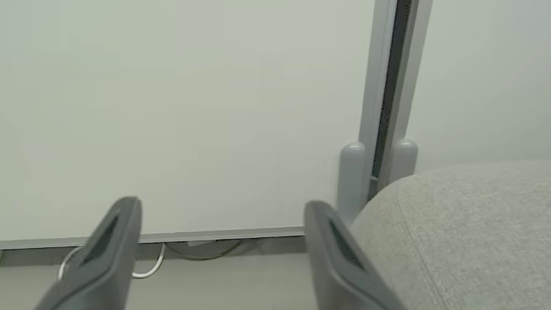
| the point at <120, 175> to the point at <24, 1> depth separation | 134 millimeters. |
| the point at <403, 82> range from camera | 642 millimeters. |
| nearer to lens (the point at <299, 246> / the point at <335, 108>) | The point at <335, 108>. |
